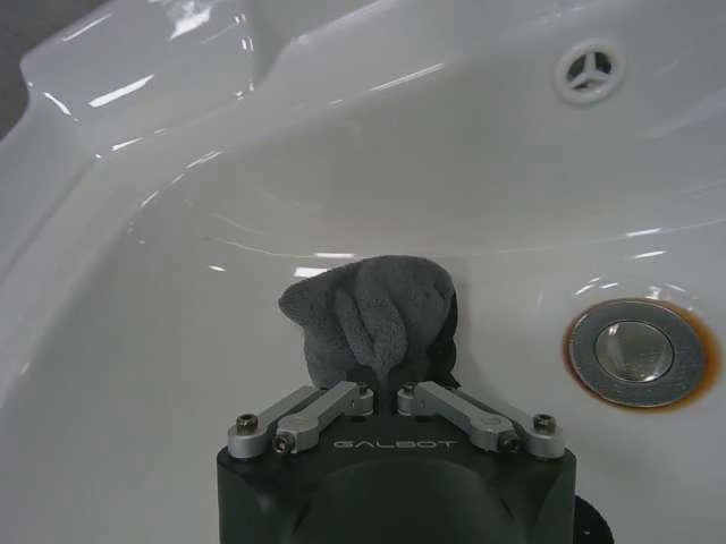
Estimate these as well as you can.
From the camera's viewpoint, is the spot at pixel (302, 88) closer in than the drain at (635, 353)? Write 1 for yes and 0 for no. -> 0
Say the depth of the spot at pixel (208, 100). [centimetres] -> Around 30.6 centimeters
Which has the lower depth value, the spot at pixel (699, 77) or the spot at pixel (677, 255)? -> The spot at pixel (699, 77)
How much distance separates the camera from the spot at pixel (623, 78)? [centimetres] -> Around 19.3 centimeters
